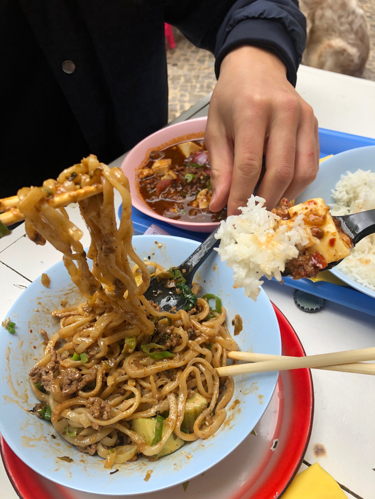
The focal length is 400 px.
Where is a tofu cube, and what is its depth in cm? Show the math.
Position in the image: (328, 226)
Edges: (304, 202), (340, 259)
Size in the image = sqrt((340 - 304)^2 + (259 - 202)^2) = 67 px
Real size ≈ 4.4 cm
Depth = focal length * real size / size in the image = 400 * 4.4 / 67 = 26.3 cm
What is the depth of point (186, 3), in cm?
50.4
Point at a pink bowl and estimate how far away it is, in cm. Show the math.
Position in the image: (157, 145)
Edges: (162, 220), (165, 127)
Size in the image = sqrt((165 - 162)^2 + (220 - 127)^2) = 93 px
Real size ≈ 11.9 cm
Depth = focal length * real size / size in the image = 400 * 11.9 / 93 = 51.2 cm
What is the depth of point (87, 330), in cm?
33.5
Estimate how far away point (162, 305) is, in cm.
36.6
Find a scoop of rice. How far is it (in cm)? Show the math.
Position in the image: (258, 244)
Edges: (233, 286), (278, 216)
Size in the image = sqrt((278 - 233)^2 + (286 - 216)^2) = 83 px
Real size ≈ 5.4 cm
Depth = focal length * real size / size in the image = 400 * 5.4 / 83 = 26.0 cm
